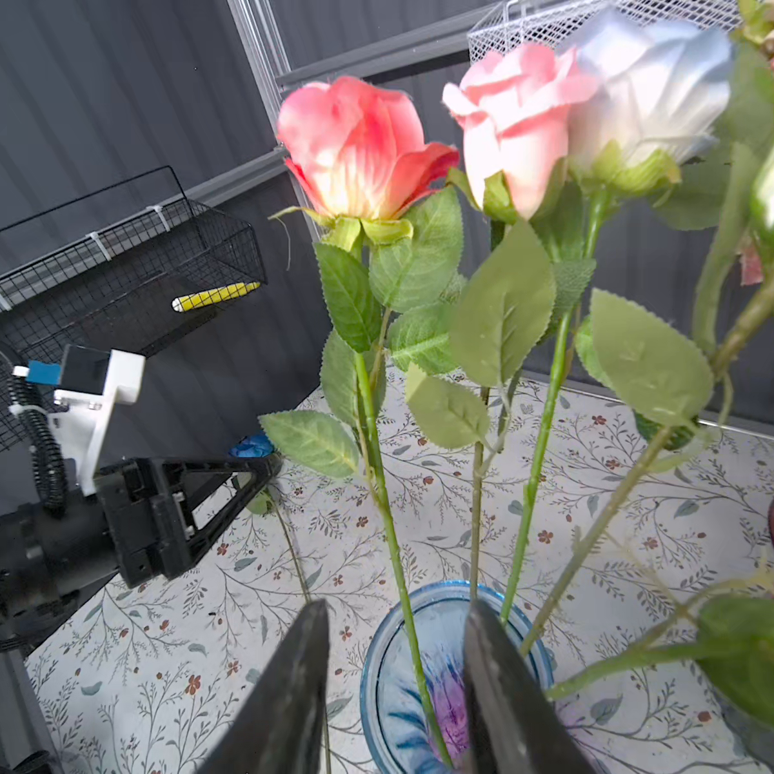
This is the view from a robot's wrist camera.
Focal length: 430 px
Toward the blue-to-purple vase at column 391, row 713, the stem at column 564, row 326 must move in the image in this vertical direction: down.
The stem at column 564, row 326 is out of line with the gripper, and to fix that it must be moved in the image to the left.
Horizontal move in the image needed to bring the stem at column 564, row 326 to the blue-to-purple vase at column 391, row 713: left.
